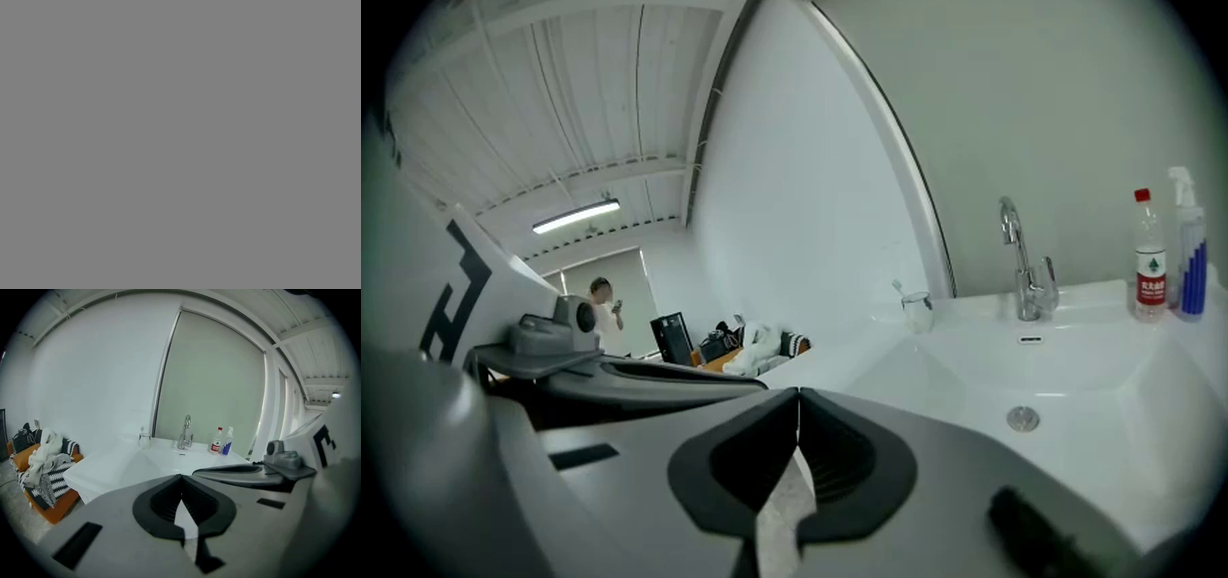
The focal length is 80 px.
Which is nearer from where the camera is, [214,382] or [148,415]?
[148,415]

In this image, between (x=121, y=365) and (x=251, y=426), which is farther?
(x=251, y=426)

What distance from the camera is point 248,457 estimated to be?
1.20 m

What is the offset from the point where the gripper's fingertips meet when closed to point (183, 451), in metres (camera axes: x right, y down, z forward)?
(0.015, 0.081, 0.492)

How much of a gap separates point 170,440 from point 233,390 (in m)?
0.95

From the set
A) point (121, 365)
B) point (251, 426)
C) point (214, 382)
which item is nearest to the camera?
point (121, 365)

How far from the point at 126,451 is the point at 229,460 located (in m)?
0.73

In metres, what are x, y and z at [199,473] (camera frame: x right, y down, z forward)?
(0.024, 0.054, 0.105)

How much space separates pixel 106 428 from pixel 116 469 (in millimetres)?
460

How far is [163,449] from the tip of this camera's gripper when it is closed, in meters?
0.50

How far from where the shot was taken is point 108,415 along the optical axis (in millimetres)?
542

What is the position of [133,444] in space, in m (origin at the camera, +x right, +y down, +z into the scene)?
(-0.335, 0.084, 0.552)

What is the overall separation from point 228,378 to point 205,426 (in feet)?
2.16

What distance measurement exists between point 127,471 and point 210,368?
1.12 m

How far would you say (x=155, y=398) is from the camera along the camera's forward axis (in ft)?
2.10

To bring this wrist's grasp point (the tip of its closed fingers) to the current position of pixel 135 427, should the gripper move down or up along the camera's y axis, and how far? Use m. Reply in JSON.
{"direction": "up", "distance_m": 0.101}

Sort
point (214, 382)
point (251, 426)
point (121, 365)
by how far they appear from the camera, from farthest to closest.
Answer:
point (251, 426) > point (214, 382) > point (121, 365)

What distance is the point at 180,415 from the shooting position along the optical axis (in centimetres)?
81.2

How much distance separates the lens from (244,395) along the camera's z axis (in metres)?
0.93

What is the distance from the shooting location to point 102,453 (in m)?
0.36

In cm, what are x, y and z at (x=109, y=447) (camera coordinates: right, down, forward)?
(-44.7, 8.8, 43.5)

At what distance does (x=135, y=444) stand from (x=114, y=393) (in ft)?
1.40

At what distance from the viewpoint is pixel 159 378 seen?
2.102 feet

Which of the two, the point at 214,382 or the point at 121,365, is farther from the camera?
the point at 214,382

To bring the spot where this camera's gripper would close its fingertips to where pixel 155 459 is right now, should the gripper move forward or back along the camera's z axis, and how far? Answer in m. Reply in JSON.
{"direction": "forward", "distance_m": 0.419}

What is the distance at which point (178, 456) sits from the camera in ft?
1.89

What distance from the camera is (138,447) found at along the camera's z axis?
1.753 ft
